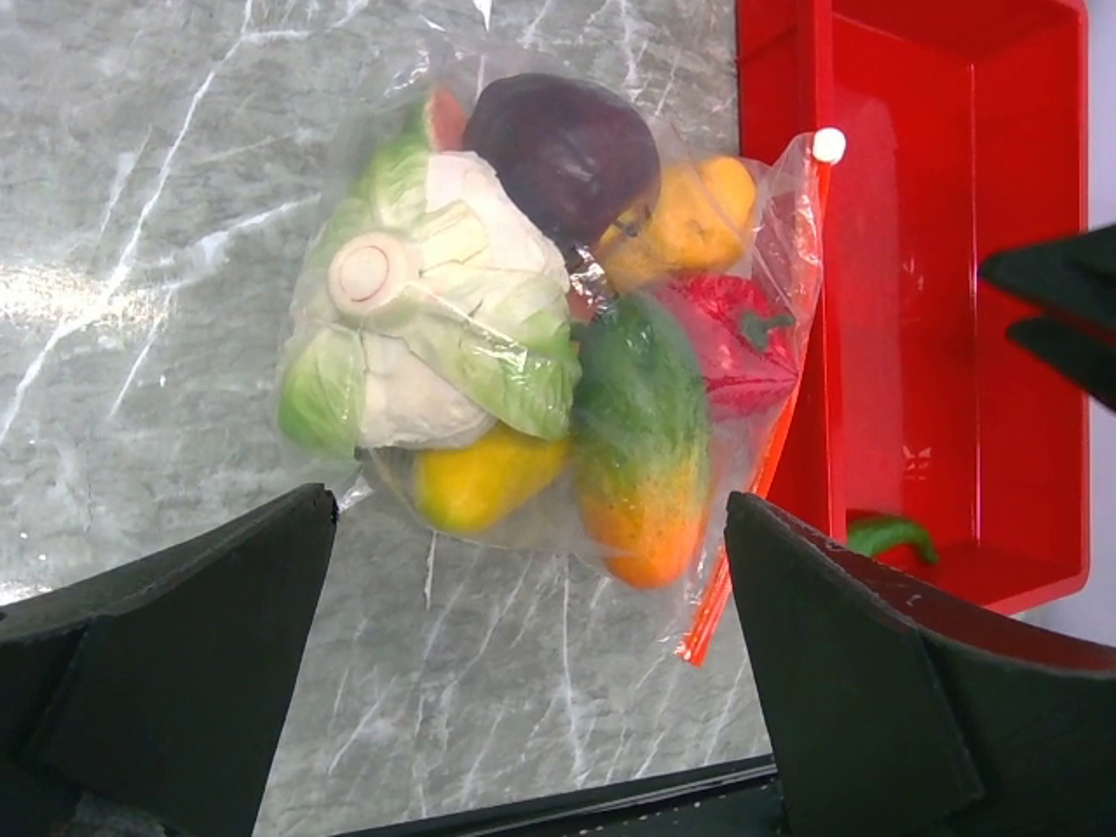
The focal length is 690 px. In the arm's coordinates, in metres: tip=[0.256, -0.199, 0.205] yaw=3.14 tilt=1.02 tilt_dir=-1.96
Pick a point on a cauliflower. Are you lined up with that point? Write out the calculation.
Cauliflower: pixel (445, 297)
Where the gripper would land if lowered vertically: (326, 468)
Gap right in the image ≈ 0.017 m
Gap up in the image ≈ 0.063 m
Image right, in the arm's axes = (cos(yaw), sin(yaw)) = (cos(3.14), sin(3.14)) = (-1.000, 0.002)
Image up, in the arm's axes = (-sin(yaw), cos(yaw)) = (-0.002, -1.000)
Move = gap right * image right + gap up * image up = 0.017 * (-1.000, 0.002) + 0.063 * (-0.002, -1.000) = (-0.017, -0.063) m
New position = tip + move = (0.256, -0.199) + (-0.017, -0.063) = (0.239, -0.262) m
Distance to move = sqrt((-0.017)^2 + (-0.063)^2) = 0.065 m
Lined up (within 0.02 m)? 0.065 >= 0.02, so no
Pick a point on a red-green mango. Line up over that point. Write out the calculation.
Red-green mango: pixel (642, 447)
Where the gripper would land if lowered vertically: (326, 468)
Gap right in the image ≈ 0.088 m
Gap up in the image ≈ 0.012 m
Image right, in the arm's axes = (cos(yaw), sin(yaw)) = (cos(3.14), sin(3.14)) = (-1.000, 0.002)
Image up, in the arm's axes = (-sin(yaw), cos(yaw)) = (-0.002, -1.000)
Move = gap right * image right + gap up * image up = 0.088 * (-1.000, 0.002) + 0.012 * (-0.002, -1.000) = (-0.088, -0.012) m
New position = tip + move = (0.256, -0.199) + (-0.088, -0.012) = (0.168, -0.211) m
Distance to move = sqrt((-0.088)^2 + (-0.012)^2) = 0.089 m
Lined up before the move (within 0.02 m)? 0.089 >= 0.02, so no
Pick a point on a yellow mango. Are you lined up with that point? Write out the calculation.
Yellow mango: pixel (480, 475)
Where the gripper would land if lowered vertically: (326, 468)
Gap right in the image ≈ 0.043 m
Gap up in the image ≈ 0.000 m
Image right, in the arm's axes = (cos(yaw), sin(yaw)) = (cos(3.14), sin(3.14)) = (-1.000, 0.002)
Image up, in the arm's axes = (-sin(yaw), cos(yaw)) = (-0.002, -1.000)
Move = gap right * image right + gap up * image up = 0.043 * (-1.000, 0.002) + 0.000 * (-0.002, -1.000) = (-0.043, 0.000) m
New position = tip + move = (0.256, -0.199) + (-0.043, 0.000) = (0.213, -0.199) m
Distance to move = sqrt((-0.043)^2 + 0.000^2) = 0.043 m
Lined up (within 0.02 m)? 0.043 >= 0.02, so no
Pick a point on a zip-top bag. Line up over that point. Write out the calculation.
Zip-top bag: pixel (541, 314)
Where the gripper would land if lowered vertically: (326, 468)
Gap right in the image ≈ 0.050 m
Gap up in the image ≈ 0.059 m
Image right, in the arm's axes = (cos(yaw), sin(yaw)) = (cos(3.14), sin(3.14)) = (-1.000, 0.002)
Image up, in the arm's axes = (-sin(yaw), cos(yaw)) = (-0.002, -1.000)
Move = gap right * image right + gap up * image up = 0.050 * (-1.000, 0.002) + 0.059 * (-0.002, -1.000) = (-0.050, -0.059) m
New position = tip + move = (0.256, -0.199) + (-0.050, -0.059) = (0.206, -0.258) m
Distance to move = sqrt((-0.050)^2 + (-0.059)^2) = 0.077 m
Lined up before the move (within 0.02 m)? 0.077 >= 0.02, so no
